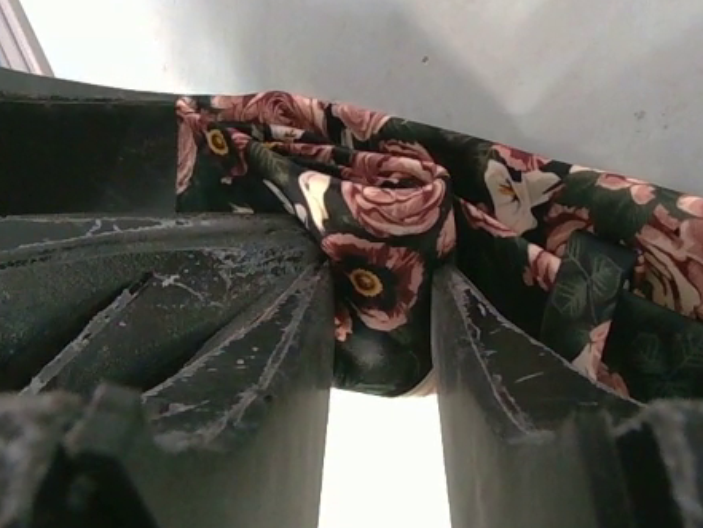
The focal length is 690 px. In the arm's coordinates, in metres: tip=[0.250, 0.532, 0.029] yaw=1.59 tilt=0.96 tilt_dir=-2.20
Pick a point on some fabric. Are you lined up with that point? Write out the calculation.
Fabric: pixel (699, 299)
Going straight down, the gripper lands at: (380, 274)
Offset right in the picture ≈ 0.064 m
Offset up in the picture ≈ 0.019 m (measured in the arm's xy plane; from this camera angle, the point appears below the landing spot)
Picture right, in the arm's axes = (cos(yaw), sin(yaw)) = (cos(1.59), sin(1.59)) = (-0.019, 1.000)
Picture up, in the arm's axes = (-sin(yaw), cos(yaw)) = (-1.000, -0.019)
Move = offset right · picture right + offset up · picture up = 0.064 · (-0.019, 1.000) + 0.019 · (-1.000, -0.019) = (-0.020, 0.064) m
Target = tip + move = (0.250, 0.532) + (-0.020, 0.064) = (0.230, 0.596) m
Length of the move = √((-0.020)² + 0.064²) = 0.067 m
Lined up (within 0.02 m)? 0.067 ≥ 0.02, so no
